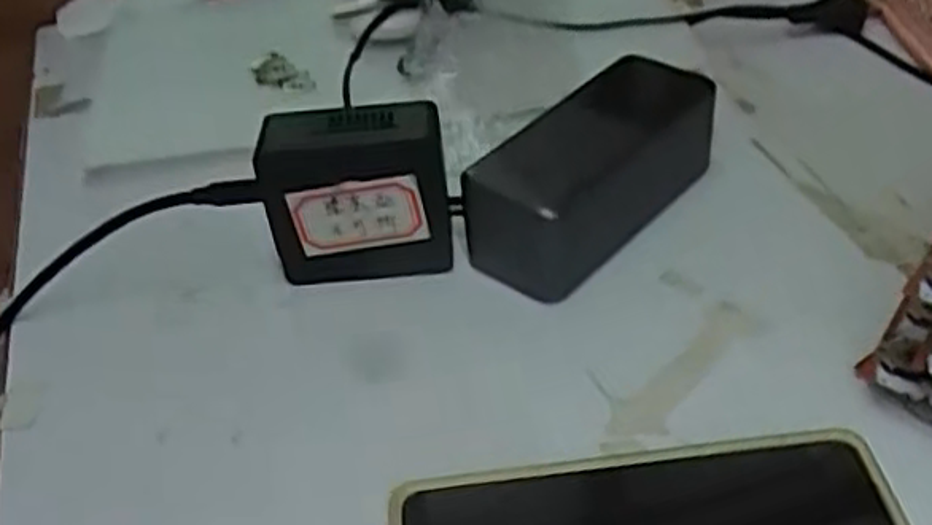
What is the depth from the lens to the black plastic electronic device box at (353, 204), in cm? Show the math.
Edges: (260, 193), (448, 193)
Real size across the line of sight ≈ 8.3 cm
Size in the image = 448 − 260 = 188 px
Focal length ≈ 970 px
Depth = focal length × real size / size in the image = 970 × 8.3 / 188 = 42.8 cm
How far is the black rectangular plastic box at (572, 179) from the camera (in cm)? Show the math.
Edges: (477, 269), (699, 73)
Real size across the line of sight ≈ 13.8 cm
Size in the image = √((699 − 477)² + (269 − 73)²) = 296 px
Depth = focal length × real size / size in the image = 970 × 13.8 / 296 = 45.2 cm
